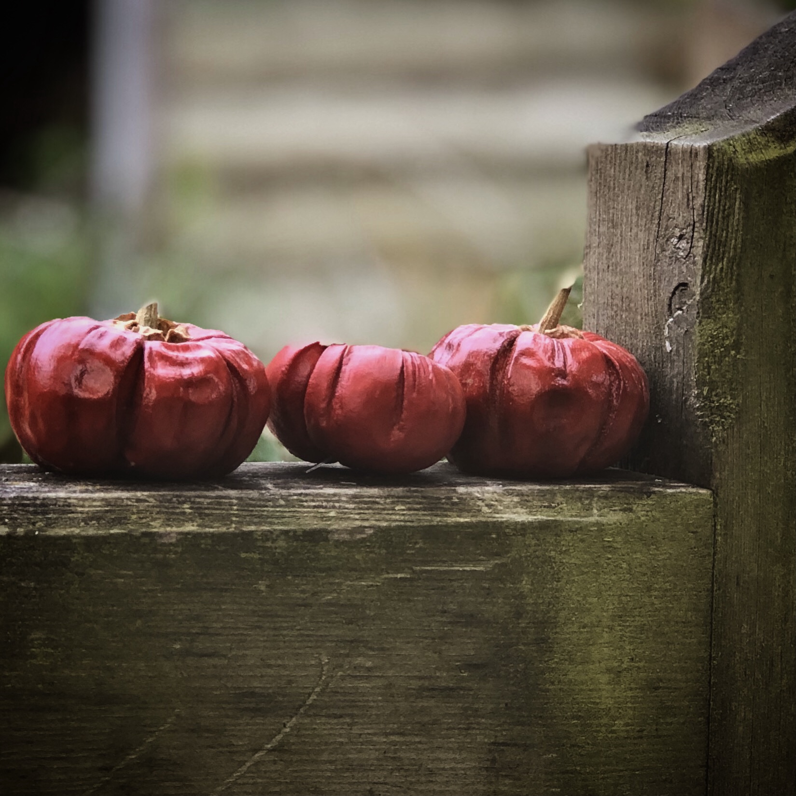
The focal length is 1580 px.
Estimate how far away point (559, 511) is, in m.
0.353
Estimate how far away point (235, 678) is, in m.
0.342
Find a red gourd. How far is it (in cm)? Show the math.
Location: (543, 398)
Endpoints: (430, 355), (646, 414)
Apparent size = √((646 - 430)² + (414 - 355)²) = 224 px
True size ≈ 5.2 cm
Distance = focal length · true size / apparent size = 1580 · 5.2 / 224 = 36.7 cm
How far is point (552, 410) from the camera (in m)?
0.363
